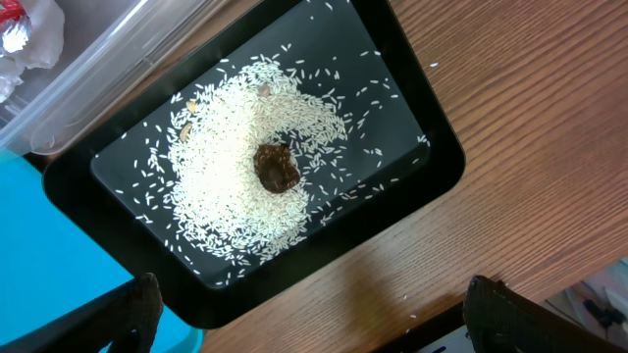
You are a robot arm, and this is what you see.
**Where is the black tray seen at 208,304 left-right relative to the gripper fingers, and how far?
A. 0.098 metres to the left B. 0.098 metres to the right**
A

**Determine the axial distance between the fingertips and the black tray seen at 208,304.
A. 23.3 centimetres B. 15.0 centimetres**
B

